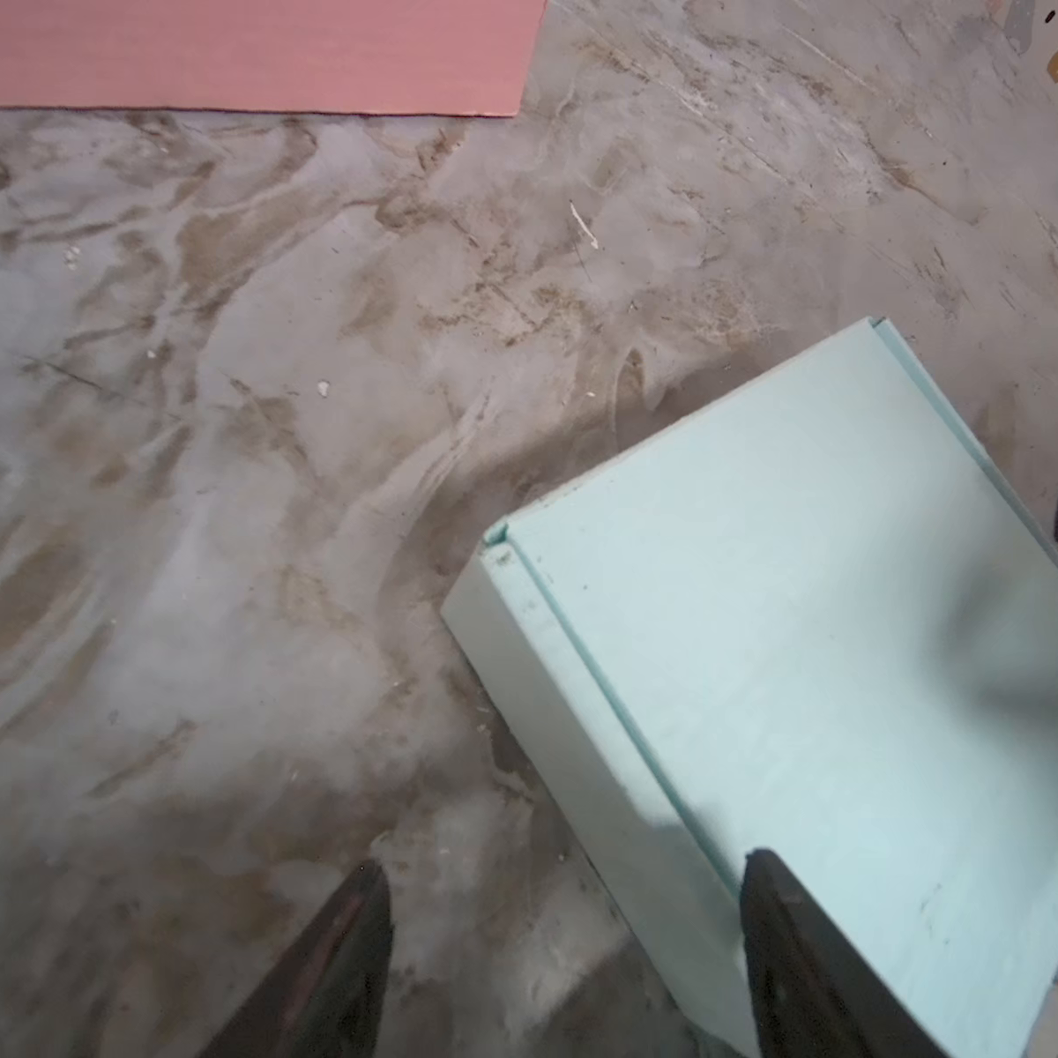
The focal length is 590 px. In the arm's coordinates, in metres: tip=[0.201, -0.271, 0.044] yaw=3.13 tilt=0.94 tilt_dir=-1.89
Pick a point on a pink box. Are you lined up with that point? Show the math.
Pink box: at (338, 56)
Spot straight below the gripper: (492, 884)
Gap right in the picture ~ -0.058 m
Gap up in the picture ~ 0.194 m
Picture right, in the arm's axes = (cos(yaw), sin(yaw)) = (cos(3.13), sin(3.13)) = (-1.000, 0.012)
Picture up, in the arm's axes = (-sin(yaw), cos(yaw)) = (-0.012, -1.000)
Move = gap right * picture right + gap up * picture up = -0.058 * (-1.000, 0.012) + 0.194 * (-0.012, -1.000) = (0.056, -0.195) m
Goal = tip + move = (0.201, -0.271) + (0.056, -0.195) = (0.257, -0.466) m
Length of the move = sqrt(0.056**2 + (-0.195)**2) = 0.203 m
Lined up (within 0.02 m)? 0.203 >= 0.02, so no
